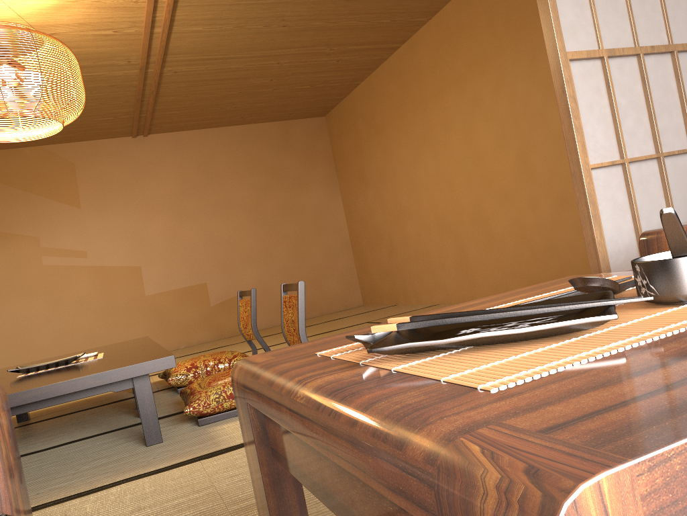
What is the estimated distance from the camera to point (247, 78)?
5679mm

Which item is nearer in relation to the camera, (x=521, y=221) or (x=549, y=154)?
(x=549, y=154)

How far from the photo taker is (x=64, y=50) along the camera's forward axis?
345 centimetres

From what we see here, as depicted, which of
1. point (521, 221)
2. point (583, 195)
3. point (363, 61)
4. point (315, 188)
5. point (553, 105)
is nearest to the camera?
point (583, 195)

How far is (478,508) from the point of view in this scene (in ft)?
0.73

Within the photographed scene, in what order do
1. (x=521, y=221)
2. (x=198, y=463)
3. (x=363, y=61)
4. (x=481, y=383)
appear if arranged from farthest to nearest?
(x=363, y=61) > (x=521, y=221) > (x=198, y=463) > (x=481, y=383)

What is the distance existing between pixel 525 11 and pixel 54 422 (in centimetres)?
405

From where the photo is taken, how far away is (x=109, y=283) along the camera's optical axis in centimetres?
664

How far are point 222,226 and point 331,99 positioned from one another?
6.49ft

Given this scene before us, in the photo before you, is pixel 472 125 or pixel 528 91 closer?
pixel 528 91

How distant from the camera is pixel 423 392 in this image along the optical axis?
0.35m

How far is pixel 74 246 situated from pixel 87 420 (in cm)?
366

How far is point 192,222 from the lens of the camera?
701 centimetres

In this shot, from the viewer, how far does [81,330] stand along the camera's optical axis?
21.3 ft

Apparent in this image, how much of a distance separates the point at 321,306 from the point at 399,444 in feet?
23.8

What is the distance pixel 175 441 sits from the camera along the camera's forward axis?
2480mm

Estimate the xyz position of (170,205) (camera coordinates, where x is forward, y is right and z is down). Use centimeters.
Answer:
(693, -201, -74)

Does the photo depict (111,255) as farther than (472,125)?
Yes

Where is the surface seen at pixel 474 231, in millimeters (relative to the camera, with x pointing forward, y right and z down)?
(5136, 1133, -332)

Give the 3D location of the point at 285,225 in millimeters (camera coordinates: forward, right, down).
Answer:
(7417, -724, -554)

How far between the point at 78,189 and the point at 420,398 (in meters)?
6.99

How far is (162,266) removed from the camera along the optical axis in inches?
270

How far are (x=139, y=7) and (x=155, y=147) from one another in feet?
10.3
